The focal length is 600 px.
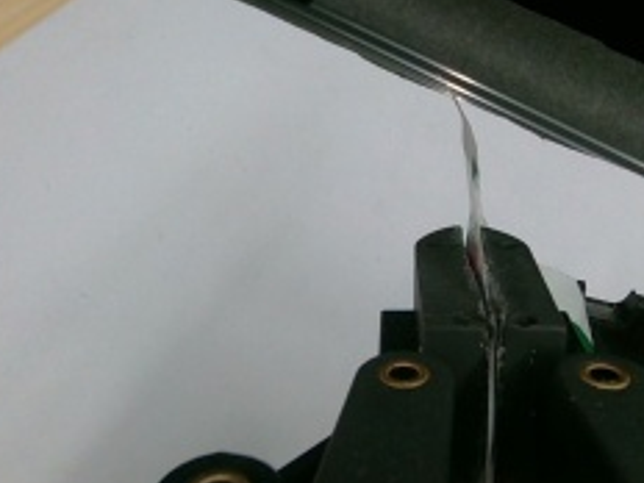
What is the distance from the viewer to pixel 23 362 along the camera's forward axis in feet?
0.96

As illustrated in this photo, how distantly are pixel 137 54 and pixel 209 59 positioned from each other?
0.04 metres

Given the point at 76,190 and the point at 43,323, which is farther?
the point at 76,190

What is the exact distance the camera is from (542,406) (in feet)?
0.24

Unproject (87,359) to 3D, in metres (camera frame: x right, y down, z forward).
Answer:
(-0.106, 0.054, 0.296)

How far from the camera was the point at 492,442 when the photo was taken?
0.08 metres

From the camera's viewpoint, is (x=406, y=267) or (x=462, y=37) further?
(x=462, y=37)

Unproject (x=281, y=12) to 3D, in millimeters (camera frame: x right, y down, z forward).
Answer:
(-93, -563, 1499)

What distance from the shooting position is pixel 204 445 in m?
0.28

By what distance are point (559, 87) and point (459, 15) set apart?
339 millimetres

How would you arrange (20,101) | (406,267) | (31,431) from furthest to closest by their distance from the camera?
(20,101)
(406,267)
(31,431)

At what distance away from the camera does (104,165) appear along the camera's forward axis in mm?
356

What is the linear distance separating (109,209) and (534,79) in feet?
4.44

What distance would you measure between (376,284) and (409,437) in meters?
0.27

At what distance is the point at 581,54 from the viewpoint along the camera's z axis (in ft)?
5.01

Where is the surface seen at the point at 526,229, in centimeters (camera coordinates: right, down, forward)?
(12.3, -0.8, 34.9)

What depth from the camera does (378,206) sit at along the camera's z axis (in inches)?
13.83

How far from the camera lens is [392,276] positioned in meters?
0.33

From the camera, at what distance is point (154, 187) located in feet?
1.15

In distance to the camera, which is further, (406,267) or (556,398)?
(406,267)

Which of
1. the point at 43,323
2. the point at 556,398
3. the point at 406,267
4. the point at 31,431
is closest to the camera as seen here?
the point at 556,398

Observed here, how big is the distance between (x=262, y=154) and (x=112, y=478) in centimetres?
18.9

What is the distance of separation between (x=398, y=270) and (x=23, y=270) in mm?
188
